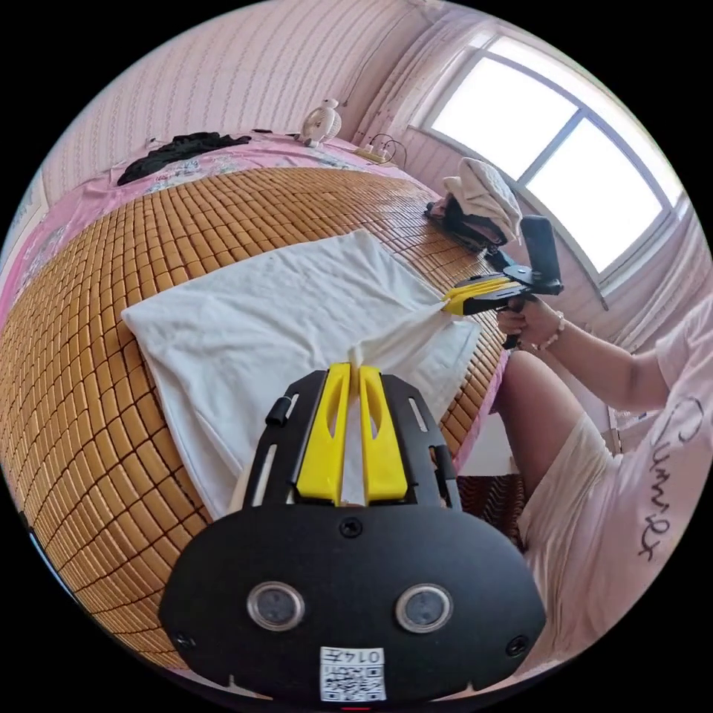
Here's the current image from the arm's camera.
camera-to-spot at pixel [265, 288] distance - 0.28m
the spot at pixel [437, 280] camera depth - 0.49m
farther of the spot at pixel [360, 206] and the spot at pixel [301, 396] - the spot at pixel [360, 206]
depth at the spot at pixel [536, 401] - 0.40m
the spot at pixel [409, 298] vs the spot at pixel [206, 484] farther - the spot at pixel [409, 298]
distance from the spot at pixel [265, 288] to the spot at pixel [301, 396] - 0.26m
3D distance between the spot at pixel [437, 280] and the spot at pixel [360, 206] - 0.35m
estimated 3D distance, the spot at pixel [206, 484] to the spot at pixel [409, 298] - 0.43m
